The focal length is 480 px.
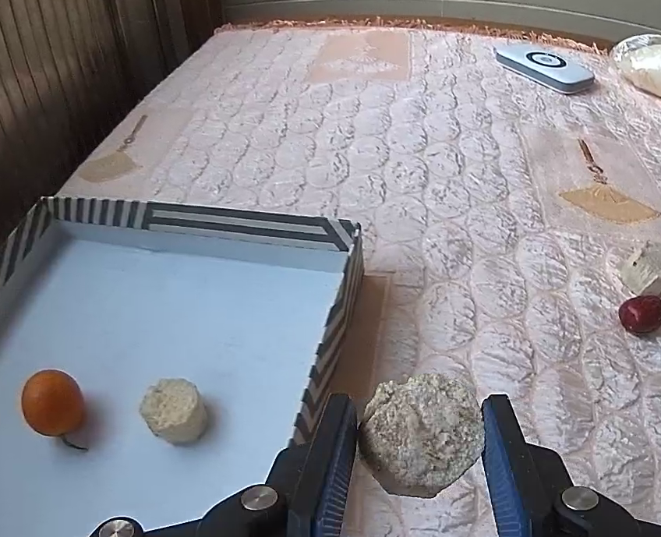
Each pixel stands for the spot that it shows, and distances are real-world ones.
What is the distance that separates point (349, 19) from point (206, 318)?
1.616 feet

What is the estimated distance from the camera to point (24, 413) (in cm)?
18.6

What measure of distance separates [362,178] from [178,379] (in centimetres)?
17.6

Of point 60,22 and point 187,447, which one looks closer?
point 187,447

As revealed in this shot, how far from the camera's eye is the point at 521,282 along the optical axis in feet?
0.81

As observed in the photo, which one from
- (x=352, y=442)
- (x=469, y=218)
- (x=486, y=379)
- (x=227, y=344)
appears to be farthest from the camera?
(x=469, y=218)

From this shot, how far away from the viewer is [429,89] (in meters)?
0.41

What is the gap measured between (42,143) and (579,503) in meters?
0.58

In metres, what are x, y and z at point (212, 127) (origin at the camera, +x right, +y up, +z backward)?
(-0.105, 0.121, -0.395)

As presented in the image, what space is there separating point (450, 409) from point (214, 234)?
18.8 centimetres

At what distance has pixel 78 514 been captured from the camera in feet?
0.58

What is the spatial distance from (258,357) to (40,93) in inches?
17.44

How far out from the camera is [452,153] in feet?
1.09

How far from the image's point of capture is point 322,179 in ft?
1.06

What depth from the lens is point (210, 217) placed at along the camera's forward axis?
0.840 ft

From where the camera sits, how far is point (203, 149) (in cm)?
37.2

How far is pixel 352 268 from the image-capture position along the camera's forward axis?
0.735ft

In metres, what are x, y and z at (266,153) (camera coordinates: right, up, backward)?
(-0.050, 0.087, -0.357)

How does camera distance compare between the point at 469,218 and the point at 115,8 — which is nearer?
the point at 469,218

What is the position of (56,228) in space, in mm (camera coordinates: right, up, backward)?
(-194, 30, -297)

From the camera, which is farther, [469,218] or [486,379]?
[469,218]

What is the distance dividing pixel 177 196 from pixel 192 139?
0.08m

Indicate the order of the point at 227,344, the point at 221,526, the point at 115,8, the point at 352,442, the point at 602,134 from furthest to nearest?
1. the point at 115,8
2. the point at 602,134
3. the point at 227,344
4. the point at 352,442
5. the point at 221,526
